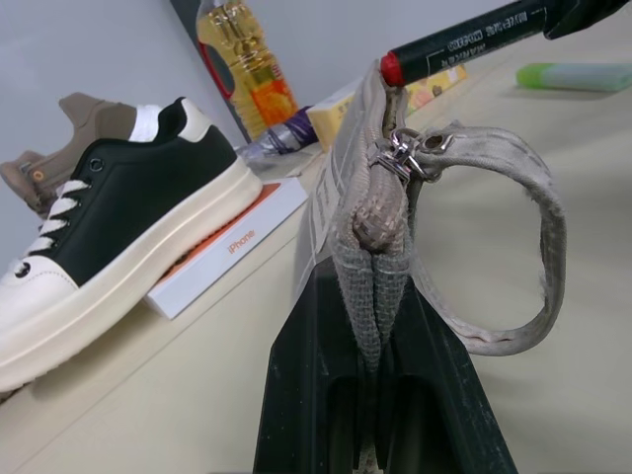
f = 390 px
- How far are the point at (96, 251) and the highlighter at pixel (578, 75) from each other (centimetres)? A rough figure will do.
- A string stretched from the point at (96, 251) to the highlighter at pixel (578, 75) would measure 41 centimetres.
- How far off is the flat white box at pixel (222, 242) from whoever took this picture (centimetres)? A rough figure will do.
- The flat white box at pixel (222, 242) is at a depth of 33 centimetres.
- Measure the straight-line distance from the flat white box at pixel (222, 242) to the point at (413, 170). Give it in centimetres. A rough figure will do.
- The real-world distance between the flat white box at pixel (222, 242) and the point at (413, 170) is approximately 28 centimetres.
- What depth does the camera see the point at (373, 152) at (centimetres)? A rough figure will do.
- The distance from the camera to the point at (373, 152) is 8 centimetres.
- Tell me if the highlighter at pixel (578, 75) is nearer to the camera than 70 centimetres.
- Yes
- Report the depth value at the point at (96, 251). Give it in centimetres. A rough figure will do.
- By my estimate, the point at (96, 251) is 28 centimetres from the camera.
